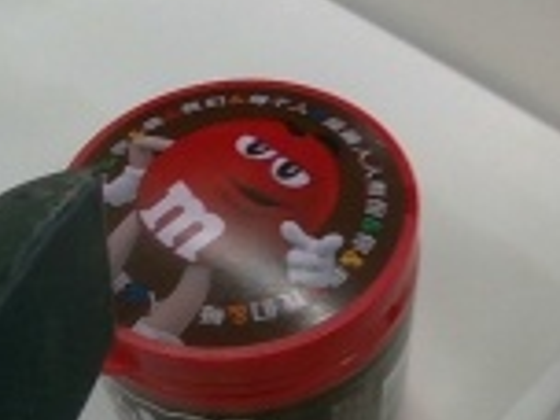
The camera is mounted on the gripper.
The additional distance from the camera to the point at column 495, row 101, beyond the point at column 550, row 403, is 156 mm.
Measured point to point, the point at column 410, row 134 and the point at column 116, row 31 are 119 mm apart.
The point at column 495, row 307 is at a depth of 206 mm.
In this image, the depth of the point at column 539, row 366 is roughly 193 mm.
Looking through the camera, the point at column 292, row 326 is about 121 mm away.
